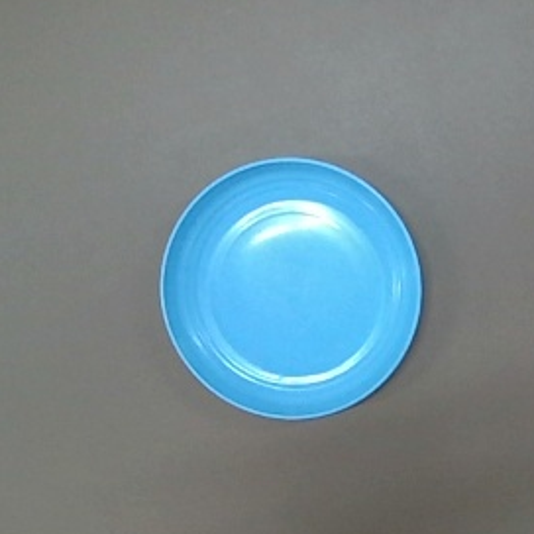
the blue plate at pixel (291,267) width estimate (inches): 7.8
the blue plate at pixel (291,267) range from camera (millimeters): 590
